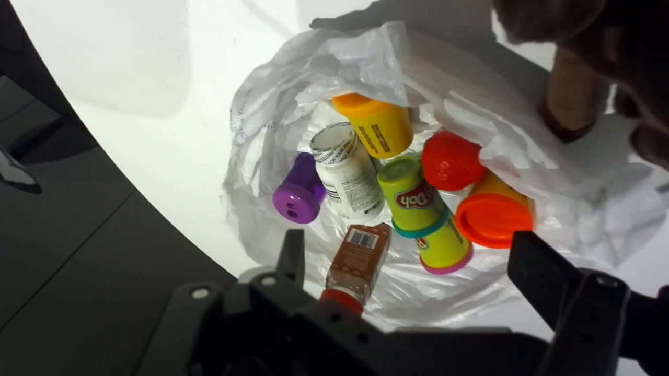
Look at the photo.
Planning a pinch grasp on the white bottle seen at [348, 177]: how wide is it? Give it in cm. I'd estimate 4.4 centimetres.
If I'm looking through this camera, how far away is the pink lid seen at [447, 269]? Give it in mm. Depth: 340 millimetres.
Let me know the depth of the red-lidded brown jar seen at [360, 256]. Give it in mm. The camera is 376 millimetres from the red-lidded brown jar seen at [360, 256].
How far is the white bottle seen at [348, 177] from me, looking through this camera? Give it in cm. I'd estimate 30.9 centimetres.
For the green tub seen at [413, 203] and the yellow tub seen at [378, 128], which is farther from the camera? The green tub.
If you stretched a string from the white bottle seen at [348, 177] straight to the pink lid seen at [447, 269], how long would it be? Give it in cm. I get 12.4 centimetres.
